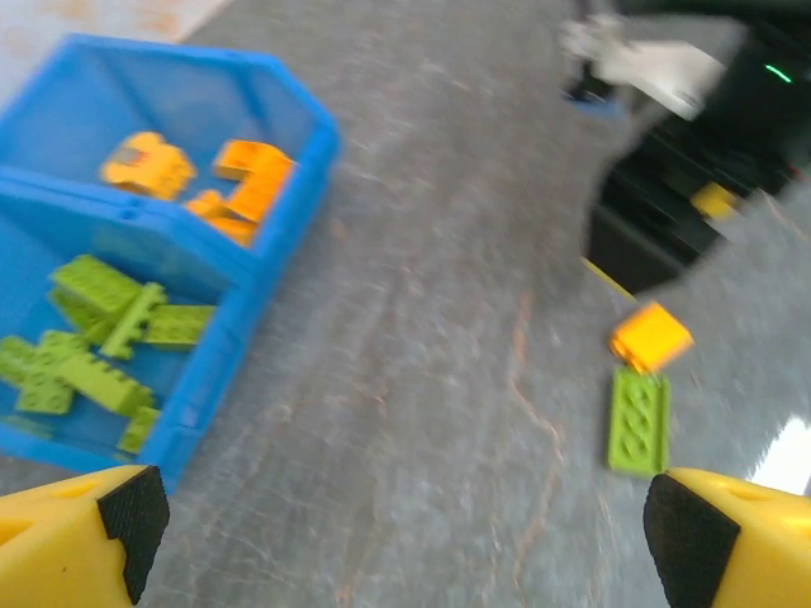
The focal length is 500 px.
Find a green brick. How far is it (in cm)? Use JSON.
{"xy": [128, 332], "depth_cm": 37.2}
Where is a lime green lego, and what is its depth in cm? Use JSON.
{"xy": [640, 399], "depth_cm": 31.9}
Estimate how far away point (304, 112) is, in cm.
39.5
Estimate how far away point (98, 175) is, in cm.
46.1
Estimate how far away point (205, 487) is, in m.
0.34
